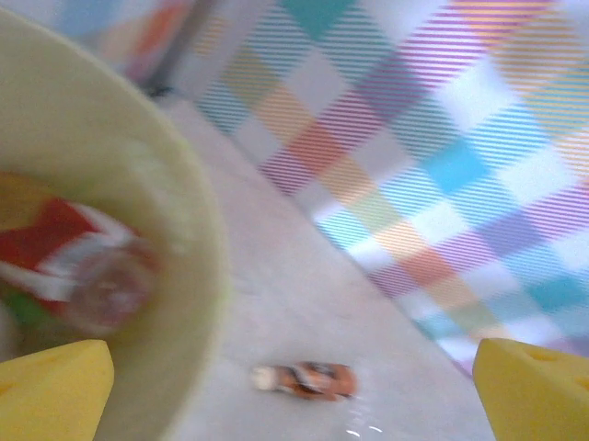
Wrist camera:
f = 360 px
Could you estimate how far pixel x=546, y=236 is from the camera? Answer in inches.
25.1 inches
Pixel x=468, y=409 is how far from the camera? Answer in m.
0.871 meters
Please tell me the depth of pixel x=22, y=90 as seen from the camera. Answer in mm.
232 millimeters
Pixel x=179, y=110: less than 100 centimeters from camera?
yes
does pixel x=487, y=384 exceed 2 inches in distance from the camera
yes
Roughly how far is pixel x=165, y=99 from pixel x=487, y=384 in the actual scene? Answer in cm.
70.2 centimeters
